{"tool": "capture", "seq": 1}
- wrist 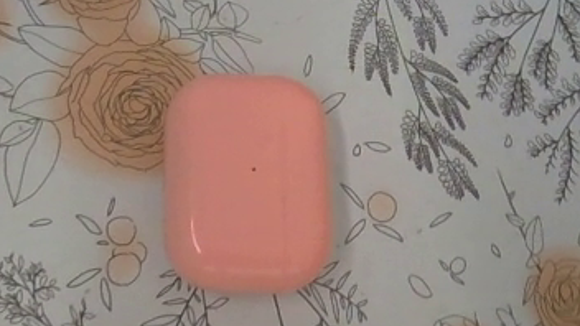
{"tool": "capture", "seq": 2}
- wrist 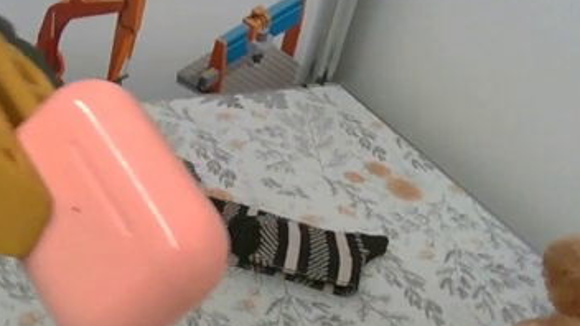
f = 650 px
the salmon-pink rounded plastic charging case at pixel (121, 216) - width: 4.2 centimeters
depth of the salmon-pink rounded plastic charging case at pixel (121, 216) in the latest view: 13.6 centimeters
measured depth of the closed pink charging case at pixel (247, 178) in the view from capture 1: 16.7 centimeters
